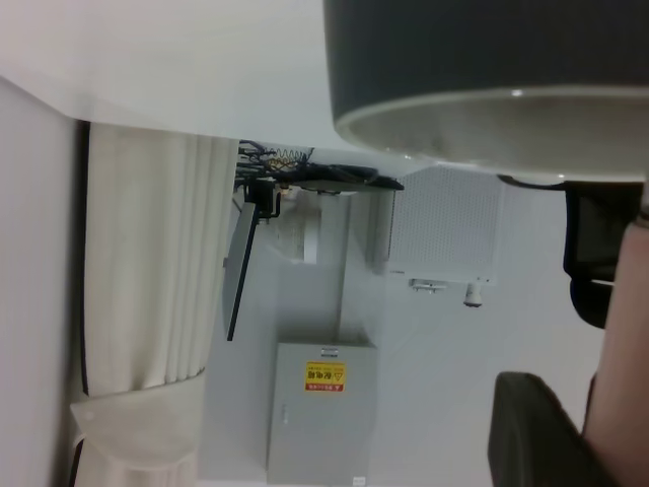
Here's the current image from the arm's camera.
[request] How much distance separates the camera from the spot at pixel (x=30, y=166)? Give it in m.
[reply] Its depth is about 0.57 m.
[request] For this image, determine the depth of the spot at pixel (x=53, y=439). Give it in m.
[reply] Close to 0.74 m.
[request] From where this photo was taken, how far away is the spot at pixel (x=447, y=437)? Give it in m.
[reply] 3.22 m.
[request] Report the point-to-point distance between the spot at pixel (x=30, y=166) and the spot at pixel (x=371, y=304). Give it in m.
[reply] About 2.68 m.
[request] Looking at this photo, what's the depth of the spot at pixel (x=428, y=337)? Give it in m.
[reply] Somewhere near 3.20 m.
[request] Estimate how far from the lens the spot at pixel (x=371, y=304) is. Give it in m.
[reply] I'd say 3.17 m.
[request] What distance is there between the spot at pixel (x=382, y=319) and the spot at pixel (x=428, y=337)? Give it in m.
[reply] I get 0.26 m.
